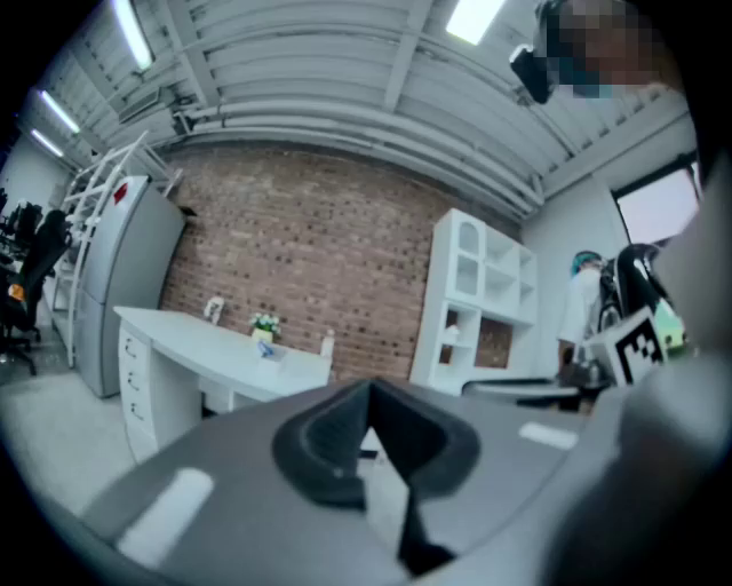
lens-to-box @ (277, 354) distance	65.5 centimetres.
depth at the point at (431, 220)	140.0 centimetres.
